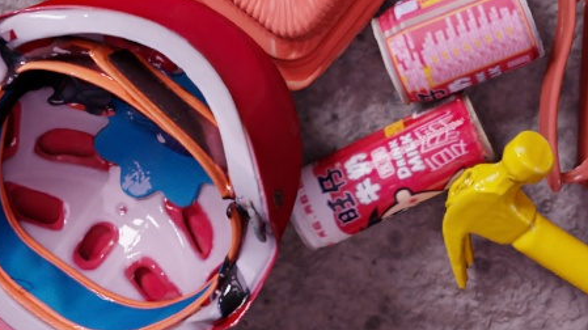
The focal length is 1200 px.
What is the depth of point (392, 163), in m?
0.739
